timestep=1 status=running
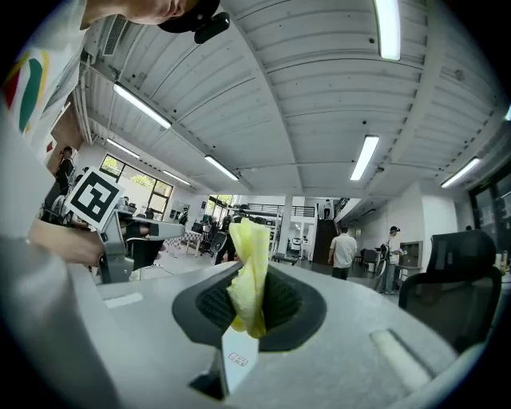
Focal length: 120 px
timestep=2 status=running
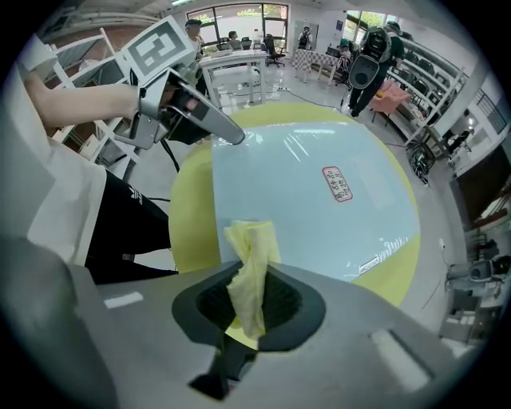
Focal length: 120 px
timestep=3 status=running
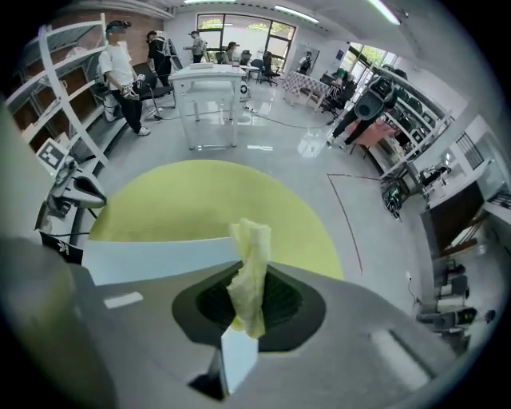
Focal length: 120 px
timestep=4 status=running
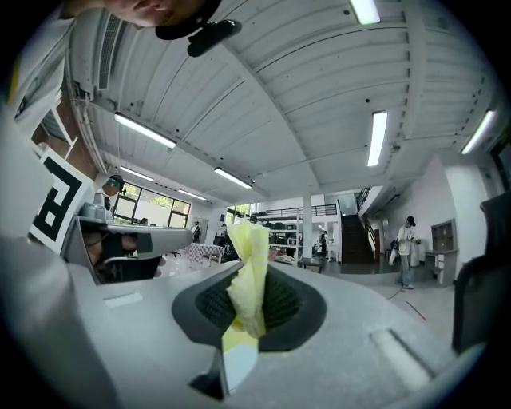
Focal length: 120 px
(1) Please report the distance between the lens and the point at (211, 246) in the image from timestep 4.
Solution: Around 3.29 m.
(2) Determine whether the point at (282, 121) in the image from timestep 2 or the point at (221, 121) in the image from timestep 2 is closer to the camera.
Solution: The point at (221, 121) in the image from timestep 2 is nearer.
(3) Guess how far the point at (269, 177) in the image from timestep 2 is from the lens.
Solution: That's 0.14 m.
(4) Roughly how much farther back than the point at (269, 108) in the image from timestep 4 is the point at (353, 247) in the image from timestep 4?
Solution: Depth difference is 2.64 m.
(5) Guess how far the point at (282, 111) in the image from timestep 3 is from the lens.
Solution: That's 2.10 m.
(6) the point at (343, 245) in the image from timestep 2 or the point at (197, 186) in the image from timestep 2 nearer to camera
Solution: The point at (343, 245) in the image from timestep 2 sits closer.
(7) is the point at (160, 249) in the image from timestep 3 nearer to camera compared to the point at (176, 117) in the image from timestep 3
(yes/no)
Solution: Yes.
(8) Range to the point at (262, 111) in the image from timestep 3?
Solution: Roughly 1.94 m.
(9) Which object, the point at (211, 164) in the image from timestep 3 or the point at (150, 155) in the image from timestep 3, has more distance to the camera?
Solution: The point at (150, 155) in the image from timestep 3 is deeper.
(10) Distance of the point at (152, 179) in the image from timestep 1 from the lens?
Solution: The point at (152, 179) in the image from timestep 1 sits about 4.41 m away.
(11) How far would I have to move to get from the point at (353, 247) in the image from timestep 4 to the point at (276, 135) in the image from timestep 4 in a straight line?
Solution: I get 5.26 m.
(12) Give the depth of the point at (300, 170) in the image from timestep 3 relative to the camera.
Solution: Approximately 1.35 m.
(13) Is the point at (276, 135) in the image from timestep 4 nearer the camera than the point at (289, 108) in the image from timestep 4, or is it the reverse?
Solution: The nearer one is the point at (289, 108) in the image from timestep 4.
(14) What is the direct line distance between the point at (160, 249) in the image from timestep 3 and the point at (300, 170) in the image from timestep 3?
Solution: Roughly 1.46 m.
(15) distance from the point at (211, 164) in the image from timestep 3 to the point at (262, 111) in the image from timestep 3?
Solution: 2.30 m or so.
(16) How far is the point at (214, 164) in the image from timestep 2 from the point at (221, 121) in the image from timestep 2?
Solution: Around 0.06 m, point to point.
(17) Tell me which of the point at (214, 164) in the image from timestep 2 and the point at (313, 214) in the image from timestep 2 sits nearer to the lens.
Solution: The point at (313, 214) in the image from timestep 2 sits closer.
